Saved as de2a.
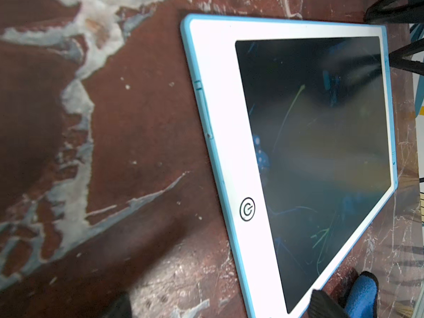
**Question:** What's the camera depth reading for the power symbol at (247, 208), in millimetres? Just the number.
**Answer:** 135

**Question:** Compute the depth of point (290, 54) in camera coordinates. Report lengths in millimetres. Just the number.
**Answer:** 161

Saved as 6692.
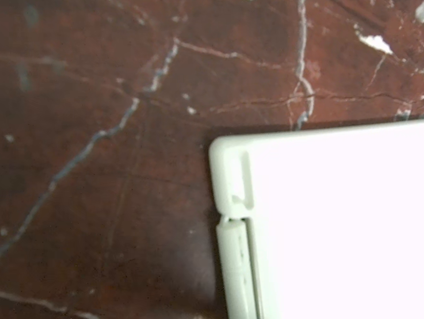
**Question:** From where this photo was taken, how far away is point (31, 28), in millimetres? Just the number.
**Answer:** 76

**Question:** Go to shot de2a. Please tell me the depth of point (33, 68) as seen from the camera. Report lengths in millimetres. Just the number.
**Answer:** 82

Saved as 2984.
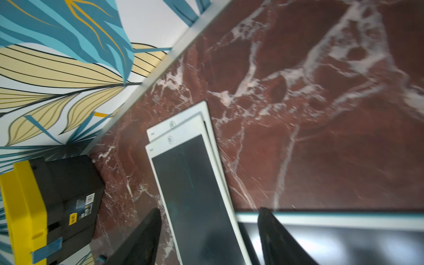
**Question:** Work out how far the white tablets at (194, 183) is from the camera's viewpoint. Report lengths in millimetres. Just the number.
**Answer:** 252

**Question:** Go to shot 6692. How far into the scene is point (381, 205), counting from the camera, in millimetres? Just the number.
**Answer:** 106

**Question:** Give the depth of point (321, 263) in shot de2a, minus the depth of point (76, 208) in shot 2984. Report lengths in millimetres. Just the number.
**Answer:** -229

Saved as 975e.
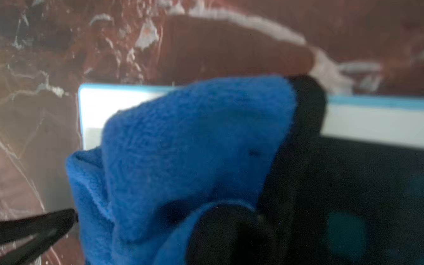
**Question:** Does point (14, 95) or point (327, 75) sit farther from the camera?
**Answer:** point (14, 95)

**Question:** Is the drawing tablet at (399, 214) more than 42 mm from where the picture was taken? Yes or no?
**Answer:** yes

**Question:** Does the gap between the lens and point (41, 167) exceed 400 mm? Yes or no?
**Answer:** no

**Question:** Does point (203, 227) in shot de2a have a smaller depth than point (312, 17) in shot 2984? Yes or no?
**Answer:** yes

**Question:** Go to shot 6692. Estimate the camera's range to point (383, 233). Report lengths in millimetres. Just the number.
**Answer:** 106

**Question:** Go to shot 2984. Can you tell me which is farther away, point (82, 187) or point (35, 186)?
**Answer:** point (82, 187)

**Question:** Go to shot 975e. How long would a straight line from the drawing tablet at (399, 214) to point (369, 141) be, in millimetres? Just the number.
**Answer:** 21

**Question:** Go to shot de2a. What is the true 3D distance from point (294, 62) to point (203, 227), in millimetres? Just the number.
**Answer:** 120

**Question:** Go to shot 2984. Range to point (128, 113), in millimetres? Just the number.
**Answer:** 349

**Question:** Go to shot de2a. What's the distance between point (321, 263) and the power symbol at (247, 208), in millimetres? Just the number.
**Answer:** 102

